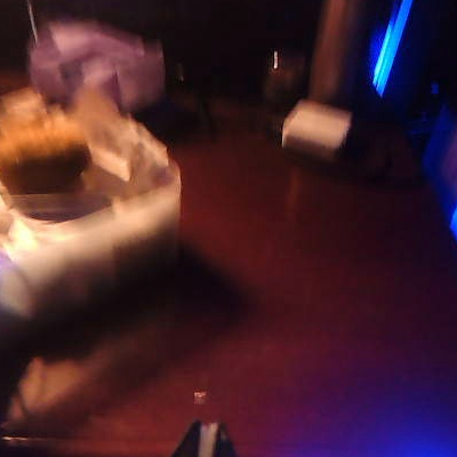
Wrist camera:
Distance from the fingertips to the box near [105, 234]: 0.308 metres.
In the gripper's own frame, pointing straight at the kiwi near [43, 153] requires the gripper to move down.
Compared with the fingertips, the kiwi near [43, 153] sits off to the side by 0.153 metres left.
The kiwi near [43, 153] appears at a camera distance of 0.388 metres.
